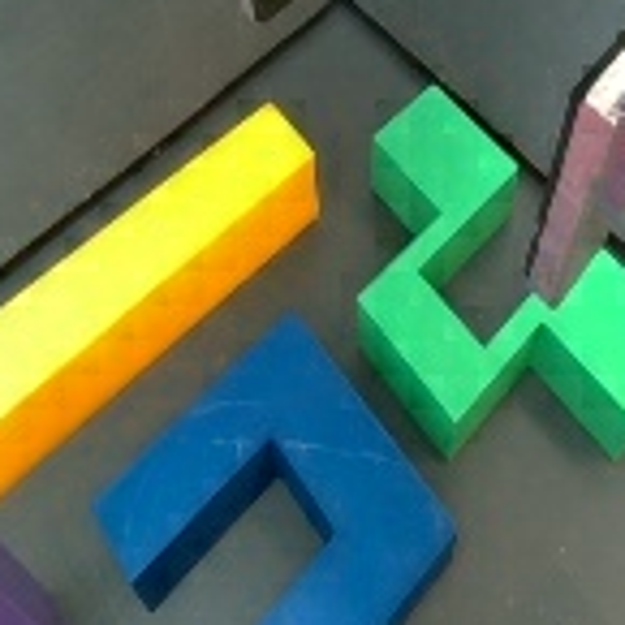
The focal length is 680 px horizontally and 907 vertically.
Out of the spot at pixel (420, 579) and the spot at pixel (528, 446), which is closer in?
the spot at pixel (420, 579)
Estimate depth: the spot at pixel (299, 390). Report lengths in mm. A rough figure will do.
283 mm
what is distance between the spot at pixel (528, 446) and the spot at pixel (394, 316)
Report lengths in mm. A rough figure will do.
74 mm
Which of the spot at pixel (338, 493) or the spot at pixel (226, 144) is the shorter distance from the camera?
the spot at pixel (338, 493)
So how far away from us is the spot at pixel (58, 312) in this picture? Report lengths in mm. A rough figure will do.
297 mm
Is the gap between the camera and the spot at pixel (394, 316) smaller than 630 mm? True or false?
true
